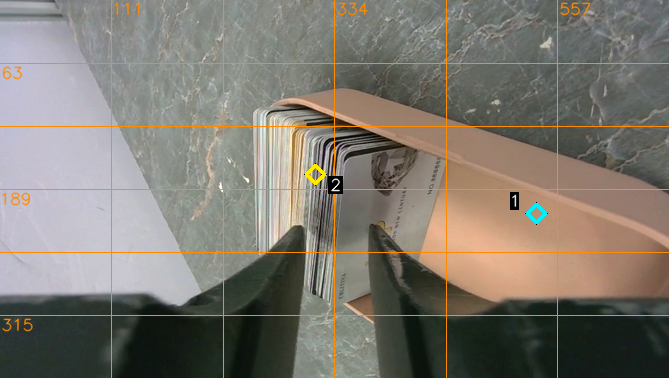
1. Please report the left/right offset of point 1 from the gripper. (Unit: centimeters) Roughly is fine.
8 cm right
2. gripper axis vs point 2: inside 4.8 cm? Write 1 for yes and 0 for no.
1
